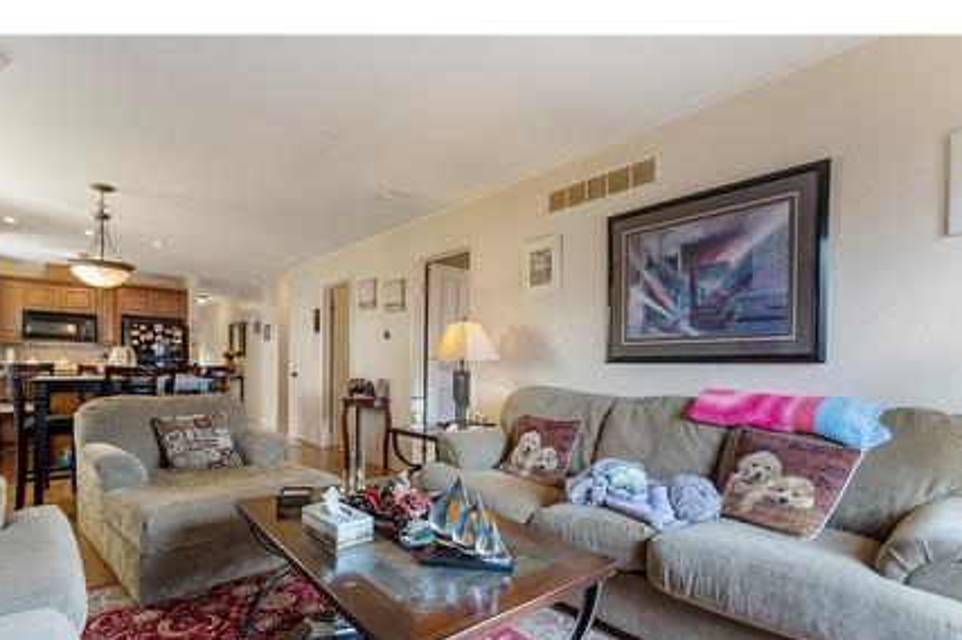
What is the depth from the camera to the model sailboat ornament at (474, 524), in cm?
144.4
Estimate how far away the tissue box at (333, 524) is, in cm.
158.8
